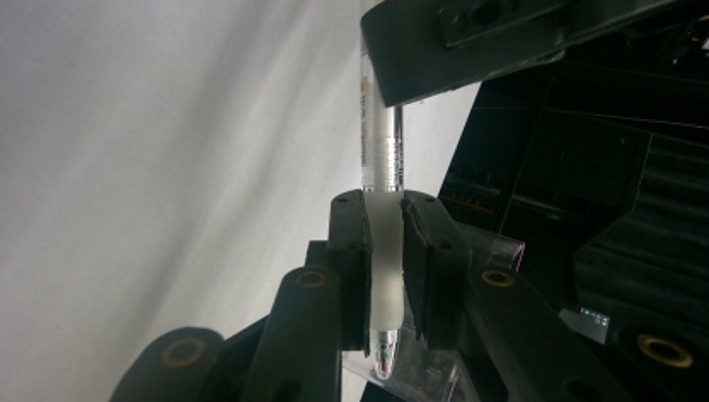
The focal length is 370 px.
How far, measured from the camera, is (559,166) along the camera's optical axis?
6.339 feet

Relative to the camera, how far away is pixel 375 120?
86mm

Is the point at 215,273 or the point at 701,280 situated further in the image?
the point at 701,280

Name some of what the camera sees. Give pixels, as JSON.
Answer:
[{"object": "see-through plastic pen", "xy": [382, 157]}]

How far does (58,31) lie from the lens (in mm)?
64

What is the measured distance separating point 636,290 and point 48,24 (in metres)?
4.04

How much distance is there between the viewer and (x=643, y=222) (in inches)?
126.12

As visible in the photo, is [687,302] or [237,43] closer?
[237,43]

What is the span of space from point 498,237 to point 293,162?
18.6 cm

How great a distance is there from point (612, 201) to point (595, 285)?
167.4 centimetres

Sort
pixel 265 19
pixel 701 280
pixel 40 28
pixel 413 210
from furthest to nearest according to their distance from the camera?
pixel 701 280
pixel 265 19
pixel 413 210
pixel 40 28

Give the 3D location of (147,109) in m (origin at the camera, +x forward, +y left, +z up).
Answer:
(0.083, 0.047, 0.021)

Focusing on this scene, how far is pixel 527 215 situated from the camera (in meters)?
2.54

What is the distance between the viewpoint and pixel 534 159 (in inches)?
76.37

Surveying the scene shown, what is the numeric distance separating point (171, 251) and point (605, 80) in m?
2.09

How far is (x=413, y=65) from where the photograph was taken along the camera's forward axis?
7.3cm

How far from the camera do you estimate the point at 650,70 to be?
1629 mm

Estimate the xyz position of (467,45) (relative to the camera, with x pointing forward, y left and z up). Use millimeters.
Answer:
(76, -23, 32)
